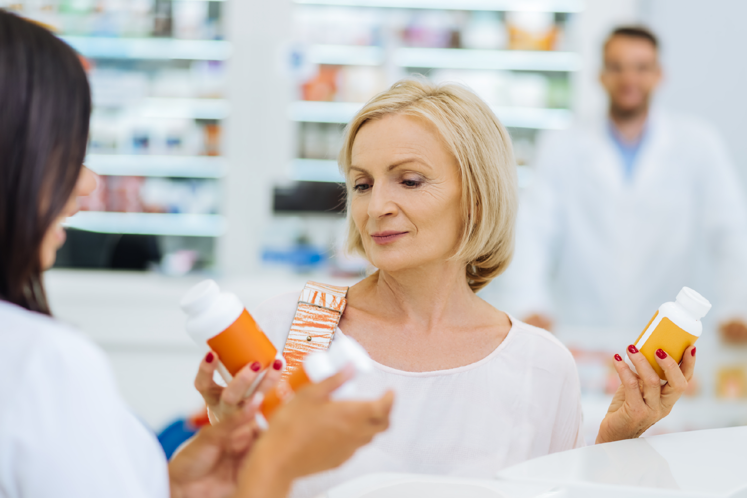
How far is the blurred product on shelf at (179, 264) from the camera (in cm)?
443.0
